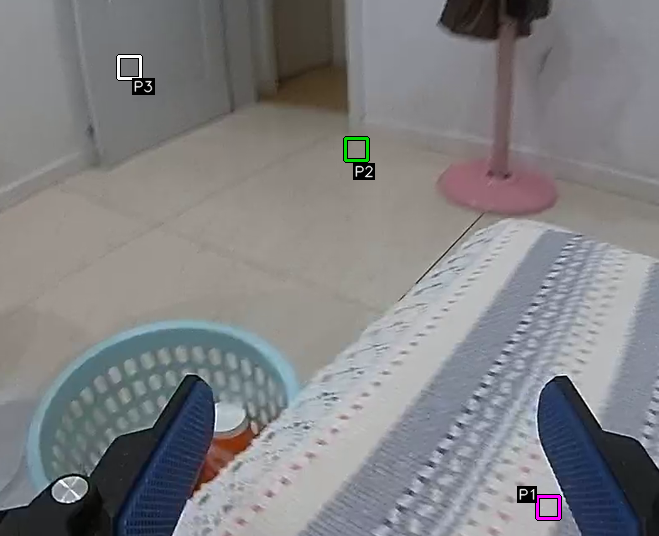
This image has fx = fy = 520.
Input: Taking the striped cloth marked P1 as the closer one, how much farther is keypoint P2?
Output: Approx. 5.4 ft.
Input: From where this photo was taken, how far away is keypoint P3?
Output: Approx. 6.3 ft.
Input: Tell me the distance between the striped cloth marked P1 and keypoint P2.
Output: Approx. 5.7 ft.
